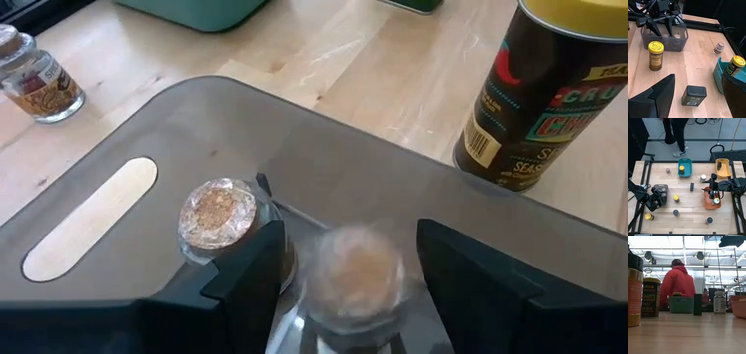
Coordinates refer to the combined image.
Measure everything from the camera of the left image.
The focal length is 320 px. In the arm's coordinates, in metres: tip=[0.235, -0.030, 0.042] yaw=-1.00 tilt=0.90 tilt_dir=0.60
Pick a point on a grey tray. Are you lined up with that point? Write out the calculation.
Grey tray: at (324, 128)
Spot straight below the gripper: (342, 281)
Gap right in the image ≈ -0.007 m
Gap up in the image ≈ 0.103 m
Image right, in the arm's axes = (cos(yaw), sin(yaw)) = (cos(-1.00), sin(-1.00)) = (0.540, -0.841)
Image up, in the arm's axes = (-sin(yaw), cos(yaw)) = (0.841, 0.540)
Move = gap right × image right + gap up × image up = -0.007 × (0.540, -0.841) + 0.103 × (0.841, 0.540) = (0.083, 0.062) m
Target = tip + move = (0.235, -0.030) + (0.083, 0.062) = (0.318, 0.032) m
Distance to move = √(0.083² + 0.062²) = 0.104 m
Lined up (within 0.02 m)? 0.104 ≥ 0.02, so no
